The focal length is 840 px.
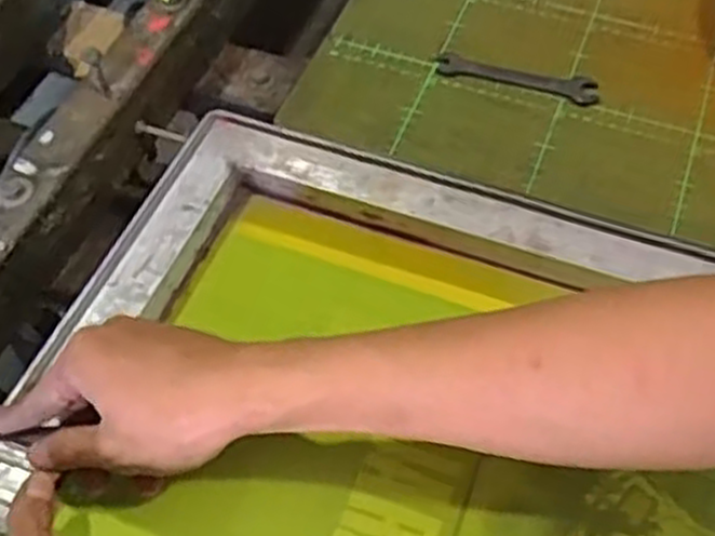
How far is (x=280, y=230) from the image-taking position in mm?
568

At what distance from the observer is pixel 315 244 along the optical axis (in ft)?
1.840

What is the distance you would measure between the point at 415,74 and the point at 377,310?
208 millimetres

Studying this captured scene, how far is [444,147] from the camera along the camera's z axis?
1.989ft

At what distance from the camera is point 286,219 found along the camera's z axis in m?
0.571

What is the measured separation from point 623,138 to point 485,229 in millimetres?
148

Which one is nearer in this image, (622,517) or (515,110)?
(622,517)

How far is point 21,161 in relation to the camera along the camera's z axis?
1.833 feet

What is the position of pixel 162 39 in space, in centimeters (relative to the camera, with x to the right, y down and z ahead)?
(-13.8, -16.5, 62.3)

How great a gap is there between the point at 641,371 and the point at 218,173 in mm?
318

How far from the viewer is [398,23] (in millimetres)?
677

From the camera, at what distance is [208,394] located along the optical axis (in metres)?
0.390

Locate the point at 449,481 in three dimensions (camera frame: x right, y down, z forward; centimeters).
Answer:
(5.3, 11.8, 46.3)

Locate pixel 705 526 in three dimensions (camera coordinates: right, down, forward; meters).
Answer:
(0.189, 0.140, 0.438)

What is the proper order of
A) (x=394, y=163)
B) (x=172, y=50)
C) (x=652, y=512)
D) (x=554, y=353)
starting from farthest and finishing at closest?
1. (x=172, y=50)
2. (x=394, y=163)
3. (x=652, y=512)
4. (x=554, y=353)

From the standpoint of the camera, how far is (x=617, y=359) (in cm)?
35.1

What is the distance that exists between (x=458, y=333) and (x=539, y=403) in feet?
0.163

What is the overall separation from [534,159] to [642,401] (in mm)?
274

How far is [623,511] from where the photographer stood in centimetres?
44.8

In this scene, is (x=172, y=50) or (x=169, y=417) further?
(x=172, y=50)

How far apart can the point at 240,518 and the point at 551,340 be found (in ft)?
0.672

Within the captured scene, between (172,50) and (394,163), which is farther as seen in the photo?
(172,50)

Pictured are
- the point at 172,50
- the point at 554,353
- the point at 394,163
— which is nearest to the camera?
the point at 554,353
